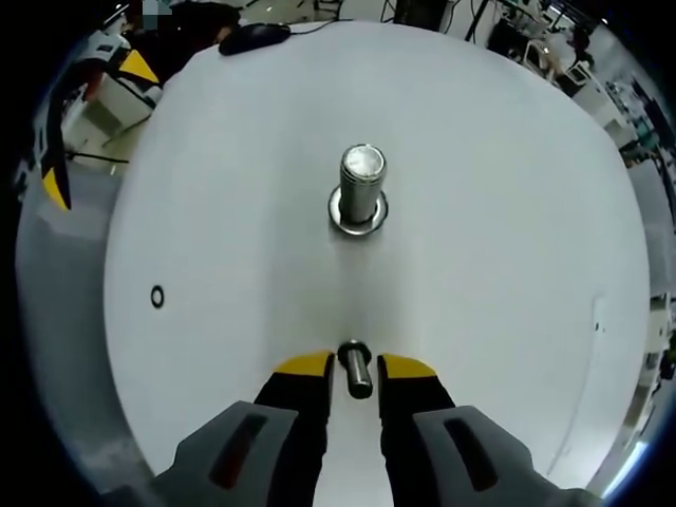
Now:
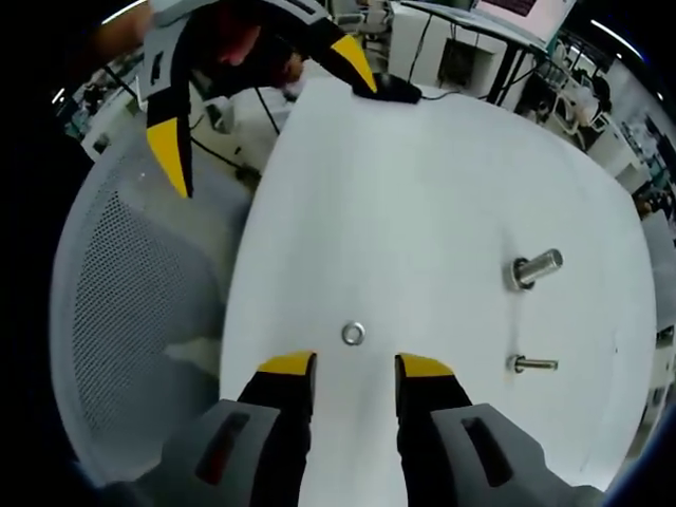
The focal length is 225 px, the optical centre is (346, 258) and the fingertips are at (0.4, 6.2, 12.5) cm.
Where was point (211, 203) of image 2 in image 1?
[90, 199]
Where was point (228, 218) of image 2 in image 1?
[103, 205]
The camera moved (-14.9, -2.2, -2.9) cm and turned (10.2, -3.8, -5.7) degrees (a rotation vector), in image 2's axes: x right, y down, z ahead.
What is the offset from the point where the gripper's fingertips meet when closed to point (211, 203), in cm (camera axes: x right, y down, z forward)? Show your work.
Match in image 1: (90, 199)
Lens distortion: too large to triangulate
Depth by eye ≈ 18.8 cm
Right of the camera ≈ -13.2 cm
Down from the camera ≈ -5.4 cm
Offset = (right, down, depth) - fingertips = (-13.2, -5.4, 18.8) - (0.4, 6.2, 12.5) = (-13.6, -11.6, 6.3) cm
Between the fingers? no
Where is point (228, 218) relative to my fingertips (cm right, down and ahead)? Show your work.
Match in image 1: (103, 205)
Lens distortion: too large to triangulate
Depth by eye ≈ 20.8 cm
Right of the camera ≈ -12.2 cm
Down from the camera ≈ -4.2 cm
Offset = (right, down, depth) - fingertips = (-12.2, -4.2, 20.8) - (0.4, 6.2, 12.5) = (-12.6, -10.4, 8.3) cm
Between the fingers? no
